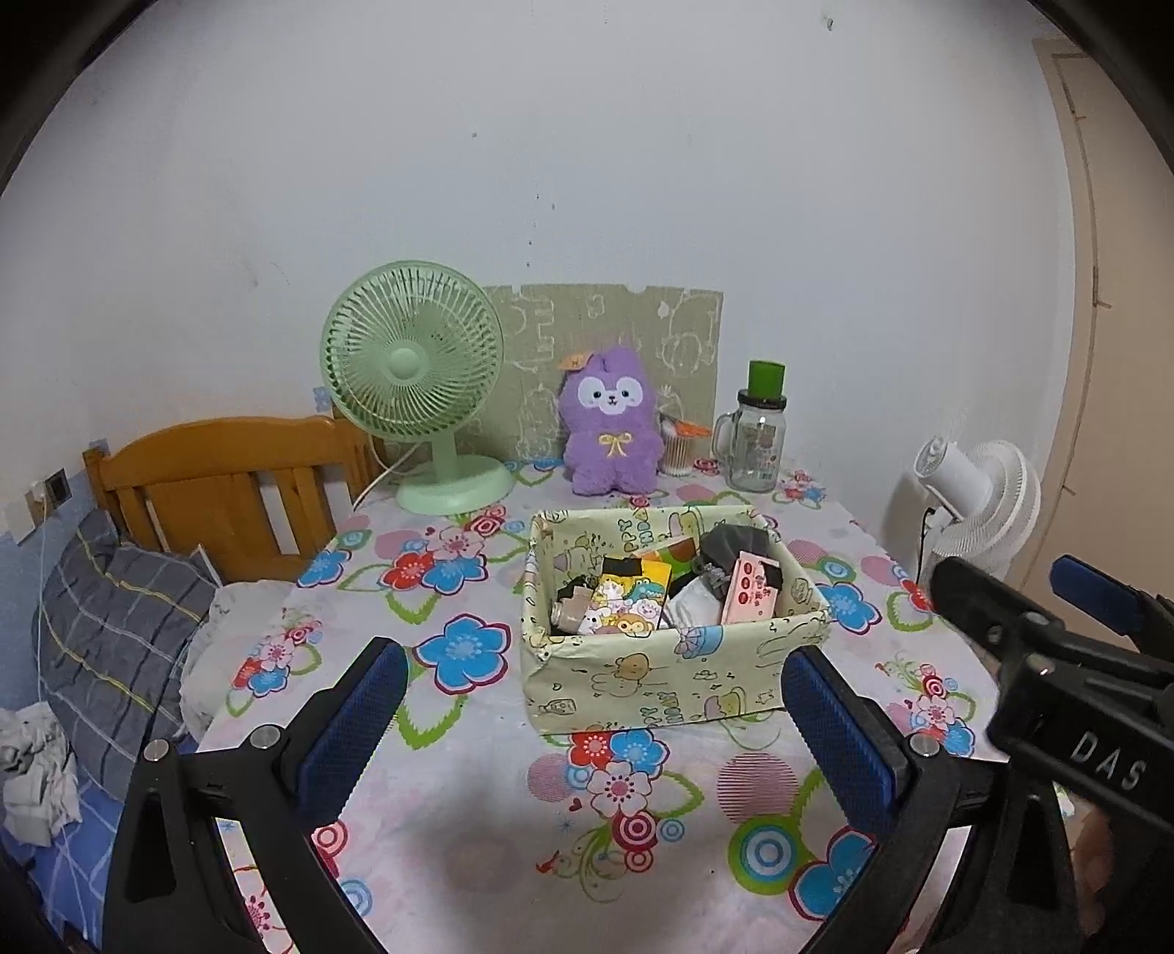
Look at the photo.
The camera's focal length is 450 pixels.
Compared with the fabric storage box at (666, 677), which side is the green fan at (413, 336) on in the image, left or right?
left
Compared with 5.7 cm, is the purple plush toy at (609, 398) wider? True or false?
true
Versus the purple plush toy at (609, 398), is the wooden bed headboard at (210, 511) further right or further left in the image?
left
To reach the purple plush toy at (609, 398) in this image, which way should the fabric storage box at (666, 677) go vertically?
up
